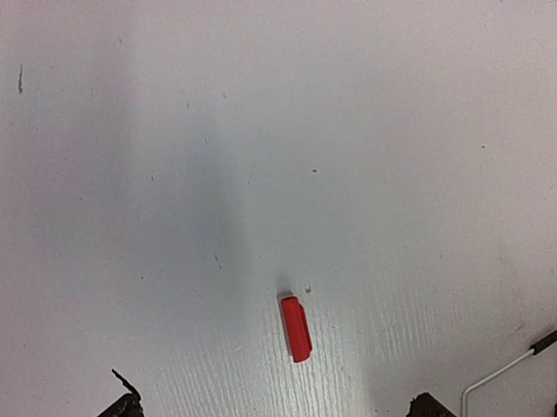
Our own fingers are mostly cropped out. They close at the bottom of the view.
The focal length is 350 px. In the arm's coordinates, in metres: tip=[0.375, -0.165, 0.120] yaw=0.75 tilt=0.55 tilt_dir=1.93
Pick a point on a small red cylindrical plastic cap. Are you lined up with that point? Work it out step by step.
Small red cylindrical plastic cap: pixel (295, 328)
Going straight down, the gripper lands at: (237, 329)
Offset right in the picture ≈ 0.037 m
Offset up in the picture ≈ 0.001 m
Picture right, in the arm's axes = (cos(yaw), sin(yaw)) = (cos(0.75), sin(0.75)) = (0.732, 0.682)
Picture up, in the arm's axes = (-sin(yaw), cos(yaw)) = (-0.682, 0.732)
Move = offset right × picture right + offset up × picture up = 0.037 × (0.732, 0.682) + 0.001 × (-0.682, 0.732) = (0.026, 0.026) m
Goal = tip + move = (0.375, -0.165) + (0.026, 0.026) = (0.401, -0.139) m
Length of the move = √(0.026² + 0.026²) = 0.037 m
Lined up (within 0.02 m)? 0.037 ≥ 0.02, so no
